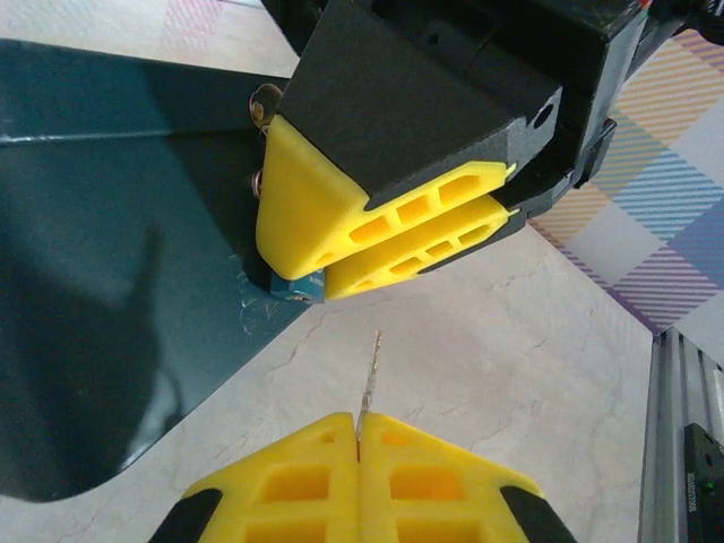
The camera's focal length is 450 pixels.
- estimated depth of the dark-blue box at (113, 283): 8.7 cm
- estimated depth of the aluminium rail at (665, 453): 38.0 cm
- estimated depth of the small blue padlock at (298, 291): 12.3 cm
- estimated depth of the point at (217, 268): 11.0 cm
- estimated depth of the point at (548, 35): 8.9 cm
